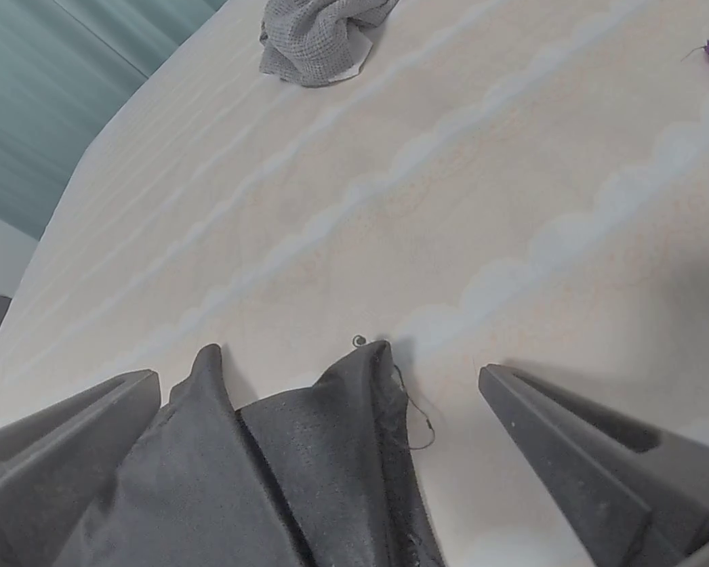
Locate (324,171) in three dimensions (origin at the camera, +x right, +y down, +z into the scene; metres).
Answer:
(-0.017, -0.063, 0.194)

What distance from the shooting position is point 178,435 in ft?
0.56

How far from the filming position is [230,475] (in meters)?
0.14

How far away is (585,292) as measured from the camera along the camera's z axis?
4.08 inches

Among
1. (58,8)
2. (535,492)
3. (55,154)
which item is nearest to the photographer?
(535,492)

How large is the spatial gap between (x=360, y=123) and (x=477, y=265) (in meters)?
0.12

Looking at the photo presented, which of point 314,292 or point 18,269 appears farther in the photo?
point 18,269

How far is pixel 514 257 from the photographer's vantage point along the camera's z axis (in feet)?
0.40

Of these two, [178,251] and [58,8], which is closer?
[178,251]

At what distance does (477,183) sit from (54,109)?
2010 millimetres

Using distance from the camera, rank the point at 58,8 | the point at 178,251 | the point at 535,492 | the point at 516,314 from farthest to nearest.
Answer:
the point at 58,8 > the point at 178,251 > the point at 516,314 > the point at 535,492

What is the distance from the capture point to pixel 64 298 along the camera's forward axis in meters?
0.40

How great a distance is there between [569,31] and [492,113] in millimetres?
64

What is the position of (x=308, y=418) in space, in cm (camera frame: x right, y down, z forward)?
(-1.6, 4.9, 12.6)

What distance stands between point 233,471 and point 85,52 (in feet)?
5.79

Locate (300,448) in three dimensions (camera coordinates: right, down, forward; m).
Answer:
(-0.018, 0.060, 0.124)

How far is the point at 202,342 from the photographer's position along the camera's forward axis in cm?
19.3

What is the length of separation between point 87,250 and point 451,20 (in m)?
0.52

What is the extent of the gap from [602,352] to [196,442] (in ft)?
0.56

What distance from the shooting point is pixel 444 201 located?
144 millimetres

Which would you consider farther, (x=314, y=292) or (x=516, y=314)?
(x=314, y=292)

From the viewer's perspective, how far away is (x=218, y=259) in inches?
8.54

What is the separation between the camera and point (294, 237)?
0.610ft
